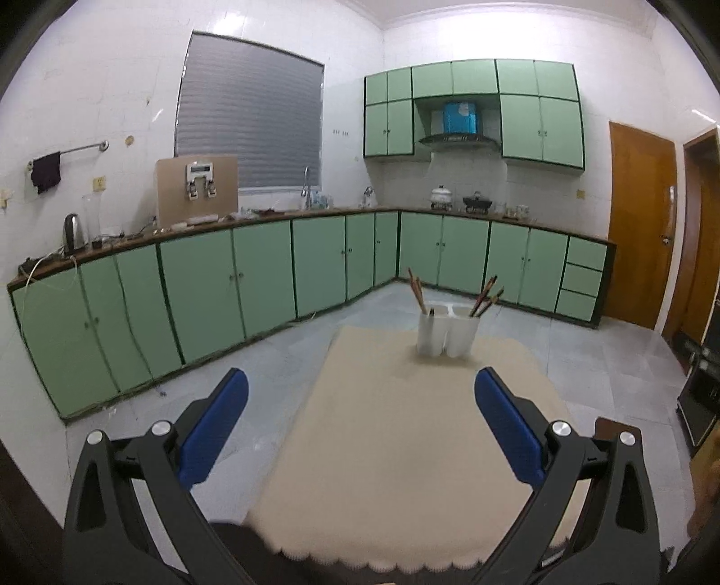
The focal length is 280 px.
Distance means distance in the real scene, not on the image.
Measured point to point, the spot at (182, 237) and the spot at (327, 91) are 2.2 m apart.
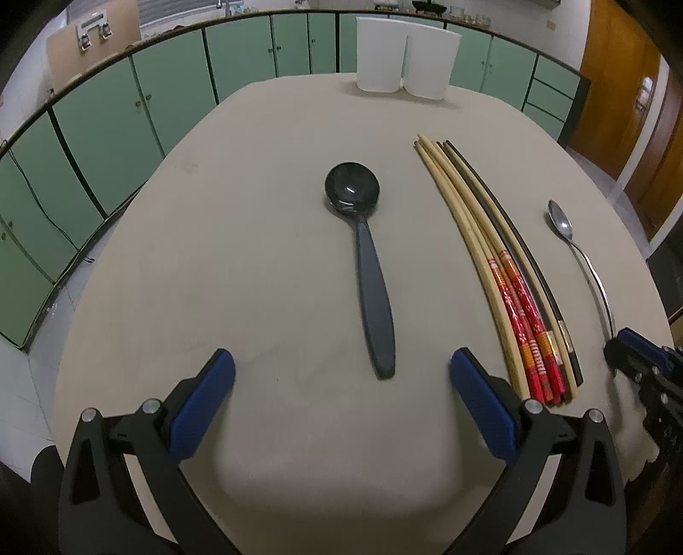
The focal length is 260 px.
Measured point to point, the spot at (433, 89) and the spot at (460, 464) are 0.4 m apart.
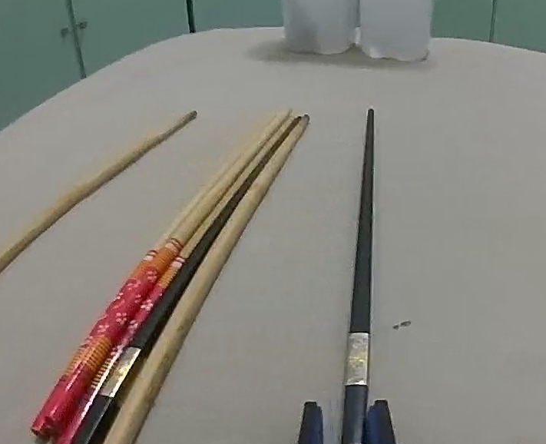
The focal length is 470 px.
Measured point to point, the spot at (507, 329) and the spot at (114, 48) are 1.6 m apart.
